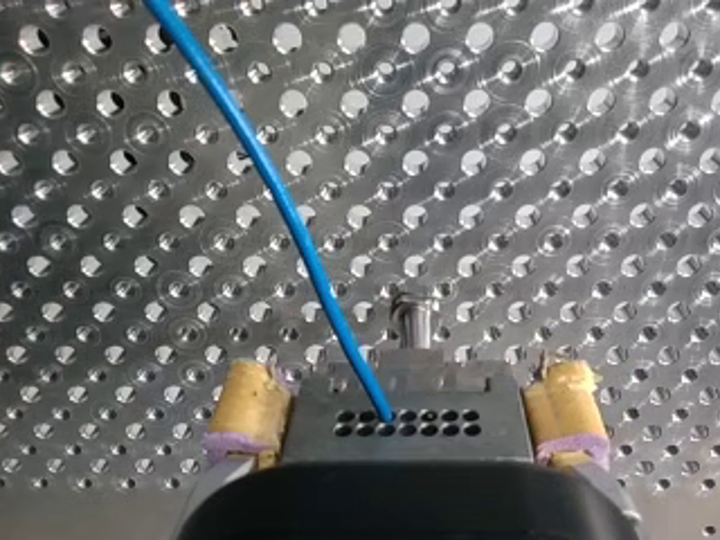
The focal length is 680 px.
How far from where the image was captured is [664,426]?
11.14 inches

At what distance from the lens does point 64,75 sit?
0.229m

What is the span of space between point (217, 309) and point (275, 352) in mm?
29

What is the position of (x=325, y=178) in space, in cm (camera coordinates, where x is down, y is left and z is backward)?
(-3.2, 1.2, -24.0)

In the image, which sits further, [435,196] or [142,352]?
[142,352]

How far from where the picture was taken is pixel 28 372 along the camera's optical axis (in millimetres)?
287

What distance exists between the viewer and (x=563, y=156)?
9.09 inches

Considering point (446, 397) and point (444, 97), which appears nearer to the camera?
point (446, 397)

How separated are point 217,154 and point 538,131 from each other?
0.362ft

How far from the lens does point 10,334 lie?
0.279 m

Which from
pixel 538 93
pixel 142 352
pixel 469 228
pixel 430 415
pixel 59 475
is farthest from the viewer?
pixel 59 475

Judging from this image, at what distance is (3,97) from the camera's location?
0.234 meters

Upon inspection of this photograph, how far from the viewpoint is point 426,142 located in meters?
0.232

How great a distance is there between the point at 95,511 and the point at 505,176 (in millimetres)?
245

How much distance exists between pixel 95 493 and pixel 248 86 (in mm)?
207

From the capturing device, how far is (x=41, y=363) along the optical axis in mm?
285

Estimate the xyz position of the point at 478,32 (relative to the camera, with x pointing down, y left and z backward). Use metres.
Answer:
(-0.075, -0.037, -0.214)

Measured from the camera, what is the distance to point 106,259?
0.261 meters

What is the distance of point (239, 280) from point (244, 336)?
1.03 inches

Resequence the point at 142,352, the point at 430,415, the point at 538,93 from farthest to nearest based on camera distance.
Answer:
the point at 142,352, the point at 538,93, the point at 430,415

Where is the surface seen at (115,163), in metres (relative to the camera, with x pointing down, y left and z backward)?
(-0.037, 0.085, -0.243)

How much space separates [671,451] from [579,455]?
0.211 metres

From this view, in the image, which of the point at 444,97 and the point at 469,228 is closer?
the point at 444,97
